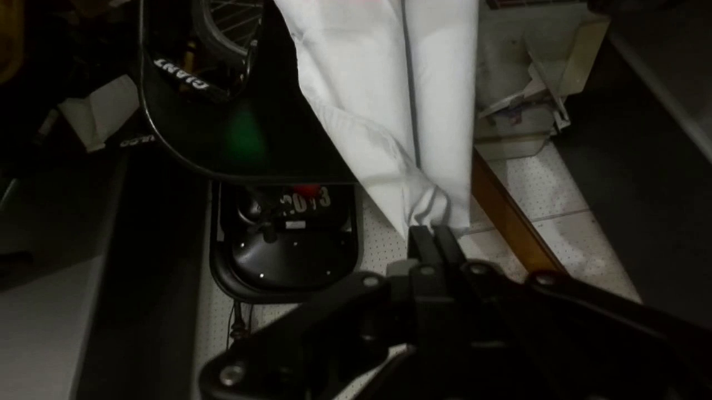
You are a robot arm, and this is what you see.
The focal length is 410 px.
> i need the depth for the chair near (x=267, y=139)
1.8 feet
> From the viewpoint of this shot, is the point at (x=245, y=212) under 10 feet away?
yes
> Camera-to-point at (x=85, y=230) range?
3.4 feet
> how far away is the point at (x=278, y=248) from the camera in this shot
4.7 feet
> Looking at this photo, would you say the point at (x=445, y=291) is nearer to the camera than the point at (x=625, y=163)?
yes
